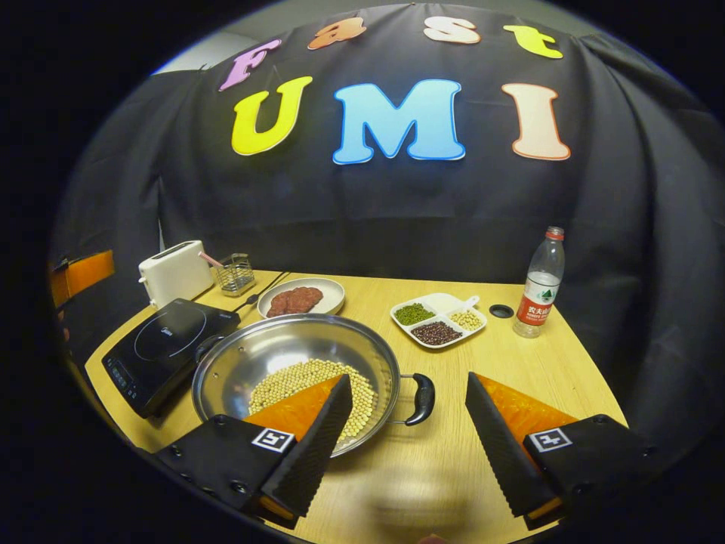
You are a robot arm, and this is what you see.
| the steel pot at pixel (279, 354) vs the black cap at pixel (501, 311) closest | The steel pot |
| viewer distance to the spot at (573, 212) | 46.2 cm |
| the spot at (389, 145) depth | 56.6 cm |
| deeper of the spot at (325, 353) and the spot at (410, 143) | The spot at (410, 143) |
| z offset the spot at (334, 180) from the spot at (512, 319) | 22.4 cm |
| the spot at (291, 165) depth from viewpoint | 67.1 cm |
